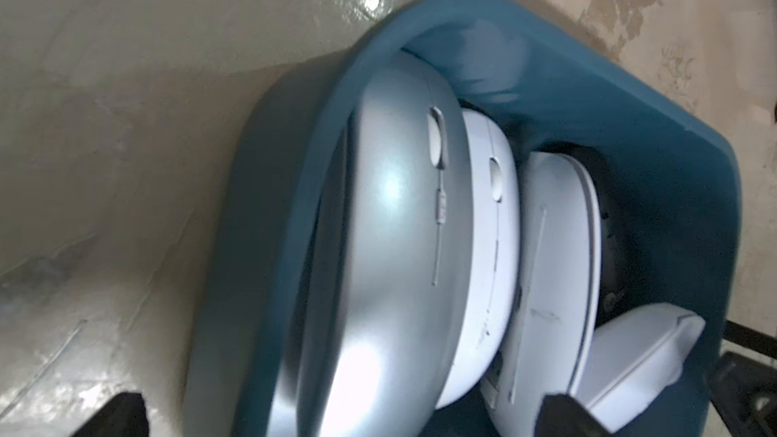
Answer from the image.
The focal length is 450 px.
**Question:** gripper-frame offset to the silver mouse at (387, 268) in centimeters?
**Answer:** right: 0.9, then up: 1.5, then forward: 2.6

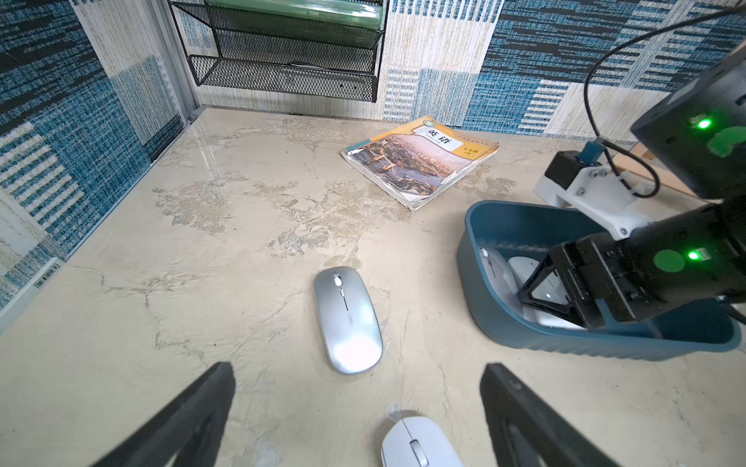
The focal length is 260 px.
**Question:** gripper-frame offset to the white mouse at (419, 445) in centimeters?
**Answer:** right: 4.4, then down: 13.9, then forward: 4.4

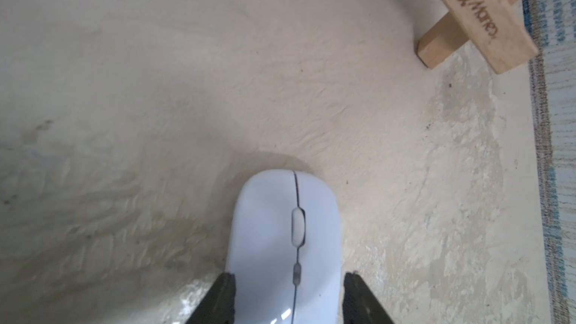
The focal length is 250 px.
**Question:** gripper-frame offset to the white mouse at (281, 220) in centimeters?
**Answer:** left: 0.5, then up: 1.0, then forward: 2.5

